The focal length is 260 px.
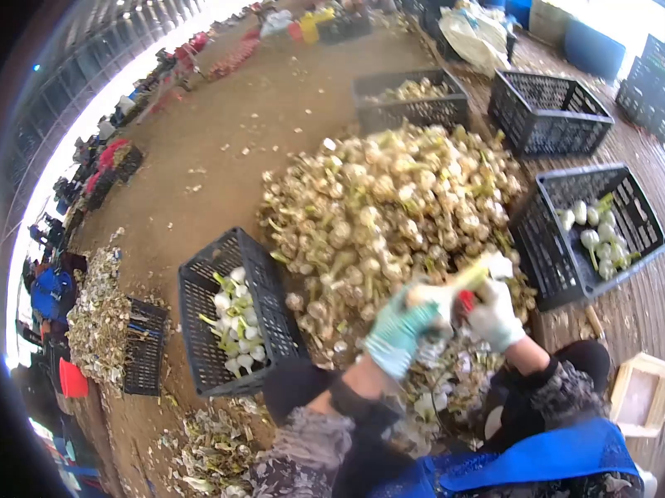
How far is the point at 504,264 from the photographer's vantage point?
28.6 cm

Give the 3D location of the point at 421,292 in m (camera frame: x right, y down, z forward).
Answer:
(0.112, 0.055, 0.309)

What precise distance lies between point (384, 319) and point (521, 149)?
810mm

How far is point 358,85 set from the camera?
40.68 inches

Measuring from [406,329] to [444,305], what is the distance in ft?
0.237

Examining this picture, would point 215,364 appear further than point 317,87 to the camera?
No

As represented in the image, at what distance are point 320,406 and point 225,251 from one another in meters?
0.640

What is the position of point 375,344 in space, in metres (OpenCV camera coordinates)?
(0.048, 0.113, 0.286)

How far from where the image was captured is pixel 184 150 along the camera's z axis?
1.561 metres

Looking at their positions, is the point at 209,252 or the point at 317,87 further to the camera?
the point at 317,87

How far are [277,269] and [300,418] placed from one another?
70.0 cm

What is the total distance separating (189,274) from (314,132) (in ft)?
2.863

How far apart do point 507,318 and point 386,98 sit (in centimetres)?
95.9

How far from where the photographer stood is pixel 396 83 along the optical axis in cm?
102.5

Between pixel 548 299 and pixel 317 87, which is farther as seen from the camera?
pixel 317 87

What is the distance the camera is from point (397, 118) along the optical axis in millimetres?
867

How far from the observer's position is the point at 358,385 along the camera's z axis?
278 mm

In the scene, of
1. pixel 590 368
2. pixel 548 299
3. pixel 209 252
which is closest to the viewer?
pixel 590 368

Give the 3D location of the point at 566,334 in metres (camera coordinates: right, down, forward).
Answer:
(0.616, 0.236, 0.441)

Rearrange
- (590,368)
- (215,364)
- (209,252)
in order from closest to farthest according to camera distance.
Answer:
(590,368), (215,364), (209,252)

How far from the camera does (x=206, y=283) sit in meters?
0.824

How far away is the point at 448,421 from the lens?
524 mm

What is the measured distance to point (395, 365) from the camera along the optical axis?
280 mm
